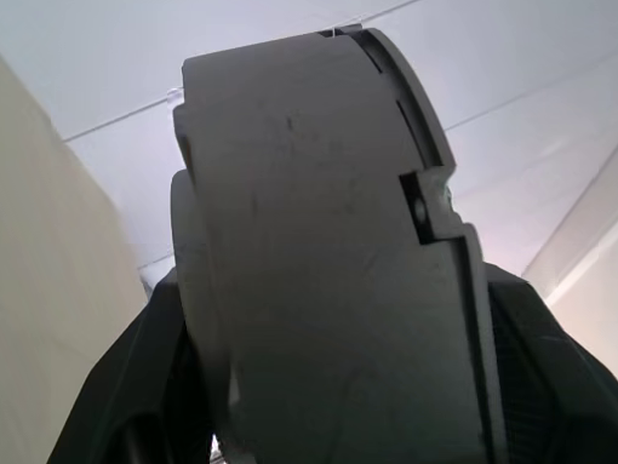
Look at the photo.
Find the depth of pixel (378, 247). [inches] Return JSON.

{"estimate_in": 2.6}

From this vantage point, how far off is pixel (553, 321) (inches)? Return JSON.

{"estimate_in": 2.9}

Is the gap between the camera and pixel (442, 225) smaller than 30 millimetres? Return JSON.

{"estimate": false}

